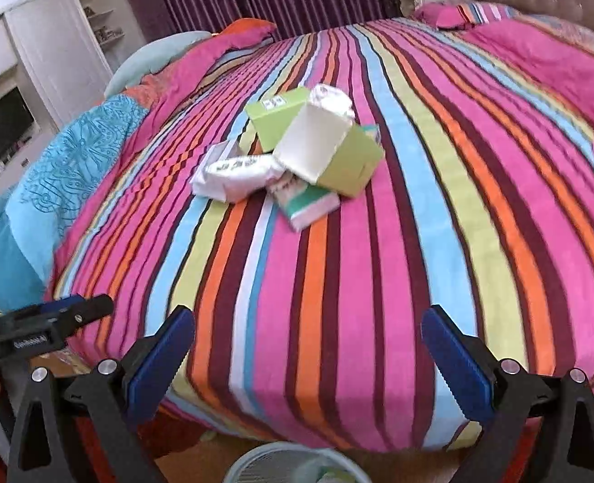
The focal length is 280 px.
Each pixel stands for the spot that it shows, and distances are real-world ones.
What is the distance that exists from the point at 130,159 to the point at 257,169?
0.538 meters

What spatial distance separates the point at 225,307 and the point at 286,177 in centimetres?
14.7

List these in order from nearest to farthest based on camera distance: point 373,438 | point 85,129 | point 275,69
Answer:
point 373,438, point 85,129, point 275,69

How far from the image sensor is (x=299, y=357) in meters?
0.192

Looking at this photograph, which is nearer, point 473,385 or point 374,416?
point 473,385

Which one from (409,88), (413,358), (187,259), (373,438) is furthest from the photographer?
(409,88)

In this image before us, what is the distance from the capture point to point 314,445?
26.8 cm

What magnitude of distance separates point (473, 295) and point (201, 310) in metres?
0.227

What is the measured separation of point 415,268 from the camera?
7.87 inches

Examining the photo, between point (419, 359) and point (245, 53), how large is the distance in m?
1.261

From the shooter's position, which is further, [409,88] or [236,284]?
[409,88]

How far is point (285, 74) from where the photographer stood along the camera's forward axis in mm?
650

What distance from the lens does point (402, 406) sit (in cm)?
15.7

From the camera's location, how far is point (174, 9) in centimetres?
195.1

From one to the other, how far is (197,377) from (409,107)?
42.7 centimetres

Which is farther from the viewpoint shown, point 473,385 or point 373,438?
point 373,438

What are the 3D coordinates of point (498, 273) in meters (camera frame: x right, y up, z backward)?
(0.150, -0.026, -0.170)

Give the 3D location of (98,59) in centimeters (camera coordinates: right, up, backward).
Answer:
(-182.2, 158.6, -163.0)

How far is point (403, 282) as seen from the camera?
19.6 centimetres

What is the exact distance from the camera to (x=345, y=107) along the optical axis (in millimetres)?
254

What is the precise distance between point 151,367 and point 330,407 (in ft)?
0.476

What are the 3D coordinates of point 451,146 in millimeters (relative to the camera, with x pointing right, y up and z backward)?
(177, 109, -274)

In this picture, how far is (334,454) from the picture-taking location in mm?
326
